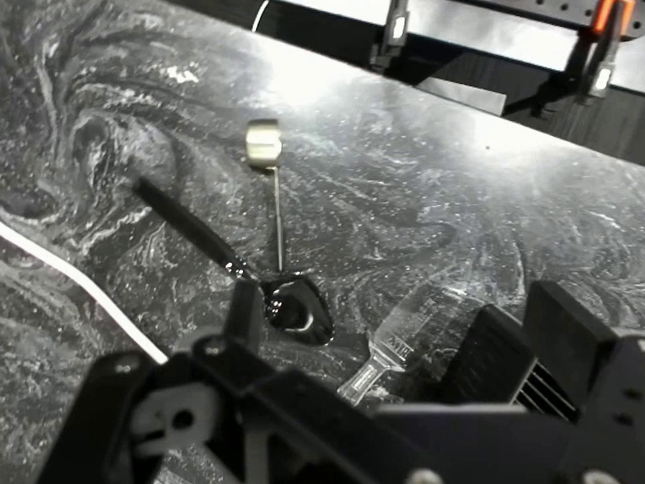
(1) what is distance of the metal scoop to the camera
Tell me briefly. (Use 'absent' if it's out of view.)
Solution: The metal scoop sits 40.9 cm from the camera.
(2) For the log: distance between pixel (x=494, y=267) and pixel (x=525, y=226)? Use a full sentence.
Solution: The actual distance between pixel (x=494, y=267) and pixel (x=525, y=226) is close to 4.8 cm.
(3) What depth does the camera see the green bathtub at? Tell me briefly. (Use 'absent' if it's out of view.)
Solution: absent
